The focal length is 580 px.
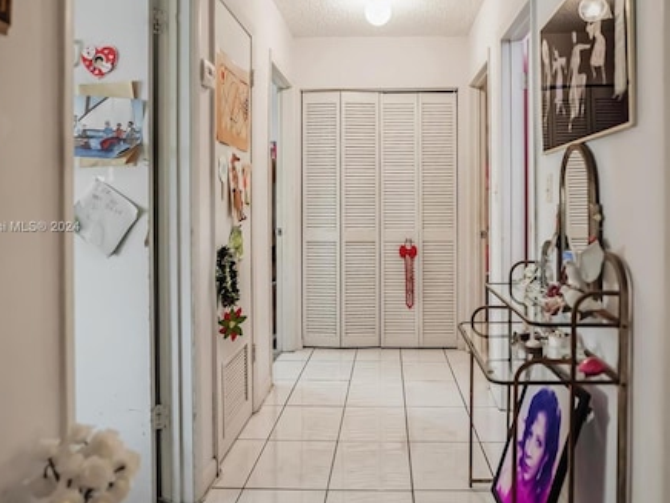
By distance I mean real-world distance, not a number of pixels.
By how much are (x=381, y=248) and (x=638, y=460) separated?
11.3 ft

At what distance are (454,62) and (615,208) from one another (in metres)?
3.36

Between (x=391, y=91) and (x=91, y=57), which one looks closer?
(x=91, y=57)

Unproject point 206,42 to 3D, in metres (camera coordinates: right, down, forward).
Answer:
(-0.53, -0.88, 2.44)

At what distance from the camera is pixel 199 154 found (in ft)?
7.69

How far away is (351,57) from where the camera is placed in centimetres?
473

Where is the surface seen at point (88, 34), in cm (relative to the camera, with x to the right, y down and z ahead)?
(-94, -83, 227)

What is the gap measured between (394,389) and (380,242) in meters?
1.42

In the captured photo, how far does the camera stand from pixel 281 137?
4.76m

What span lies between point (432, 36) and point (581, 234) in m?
3.23

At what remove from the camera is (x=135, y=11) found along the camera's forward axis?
2237 mm

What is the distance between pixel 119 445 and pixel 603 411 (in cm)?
133

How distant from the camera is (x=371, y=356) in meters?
4.70

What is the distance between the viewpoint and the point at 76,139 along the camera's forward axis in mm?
2257

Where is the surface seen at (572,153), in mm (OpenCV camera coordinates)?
(831, -344, 1961)

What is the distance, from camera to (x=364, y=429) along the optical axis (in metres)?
3.12

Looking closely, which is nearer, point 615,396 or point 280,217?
point 615,396

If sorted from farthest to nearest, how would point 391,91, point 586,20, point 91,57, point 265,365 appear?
point 391,91 > point 265,365 > point 91,57 > point 586,20

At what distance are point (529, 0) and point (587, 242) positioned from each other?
131cm

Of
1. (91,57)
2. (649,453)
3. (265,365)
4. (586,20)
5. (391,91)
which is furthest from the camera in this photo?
(391,91)

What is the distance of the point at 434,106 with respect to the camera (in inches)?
186

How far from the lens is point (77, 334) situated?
7.65 feet

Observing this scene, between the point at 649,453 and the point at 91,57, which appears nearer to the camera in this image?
the point at 649,453
